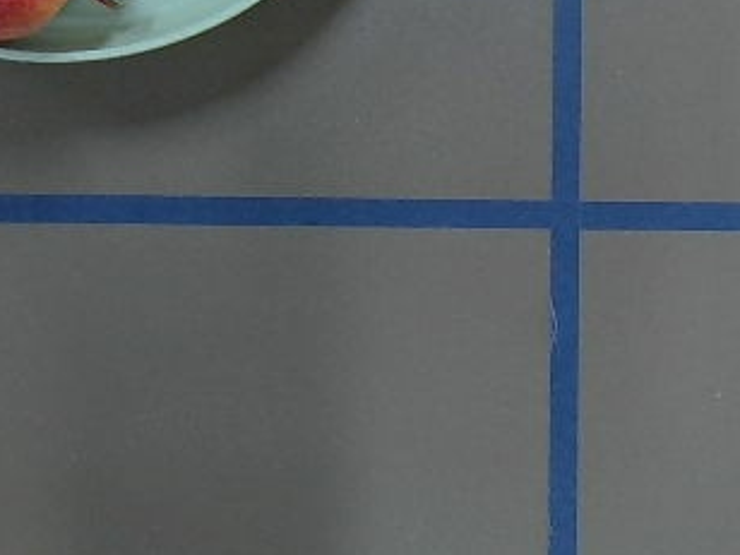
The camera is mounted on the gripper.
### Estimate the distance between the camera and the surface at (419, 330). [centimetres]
39.1 cm

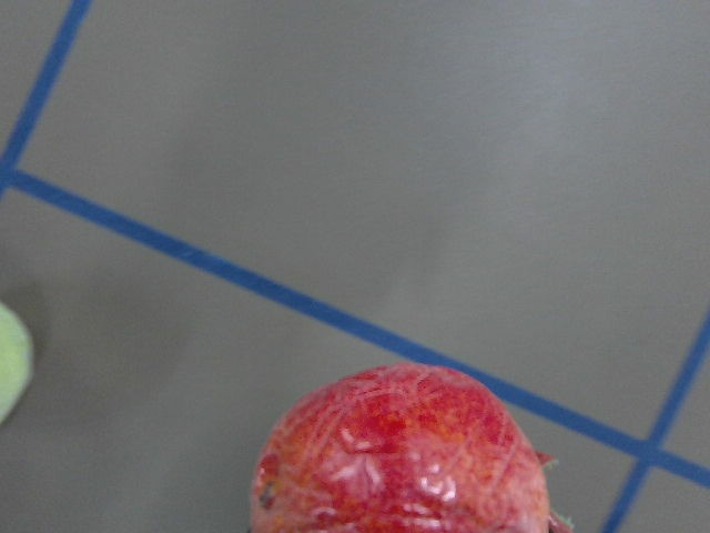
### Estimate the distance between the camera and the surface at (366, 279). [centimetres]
28.2 cm

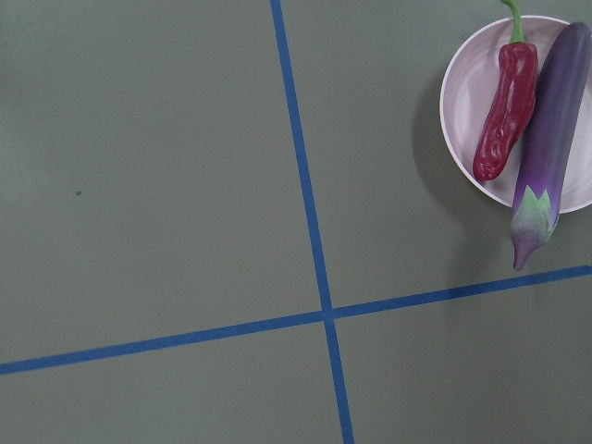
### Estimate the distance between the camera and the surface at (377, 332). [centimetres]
40.9 cm

